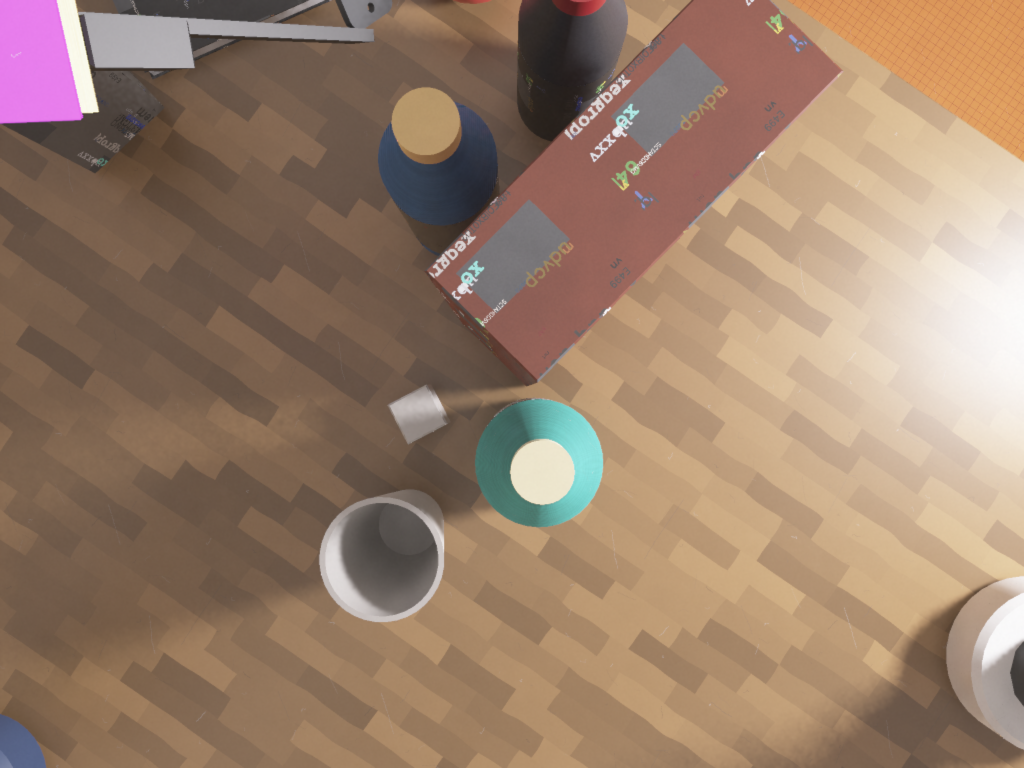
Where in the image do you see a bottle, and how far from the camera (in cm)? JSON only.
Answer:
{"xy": [538, 462], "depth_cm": 35.5}

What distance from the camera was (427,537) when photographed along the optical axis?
1.641 ft

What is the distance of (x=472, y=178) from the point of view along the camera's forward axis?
14.61 inches

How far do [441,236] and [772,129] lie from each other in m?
0.200

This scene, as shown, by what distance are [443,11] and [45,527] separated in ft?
1.431

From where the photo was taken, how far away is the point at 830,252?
0.506 metres

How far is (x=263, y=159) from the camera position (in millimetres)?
507

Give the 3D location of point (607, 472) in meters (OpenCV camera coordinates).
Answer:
(0.064, 0.059, 0.505)

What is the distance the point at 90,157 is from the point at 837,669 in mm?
595

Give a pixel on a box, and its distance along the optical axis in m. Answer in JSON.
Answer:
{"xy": [628, 178], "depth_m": 0.287}

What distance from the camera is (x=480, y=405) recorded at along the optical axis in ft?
1.657

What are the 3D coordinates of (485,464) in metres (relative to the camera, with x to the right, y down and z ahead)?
(-0.014, 0.042, 0.392)

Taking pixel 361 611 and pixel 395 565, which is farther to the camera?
pixel 395 565

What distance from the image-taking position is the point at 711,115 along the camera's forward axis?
0.288m

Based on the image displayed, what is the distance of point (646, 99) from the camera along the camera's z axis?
0.288 metres

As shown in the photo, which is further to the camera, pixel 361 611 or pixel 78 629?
pixel 78 629

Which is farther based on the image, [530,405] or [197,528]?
[197,528]

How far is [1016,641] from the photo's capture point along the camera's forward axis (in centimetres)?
46.9

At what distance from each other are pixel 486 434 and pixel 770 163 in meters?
0.278
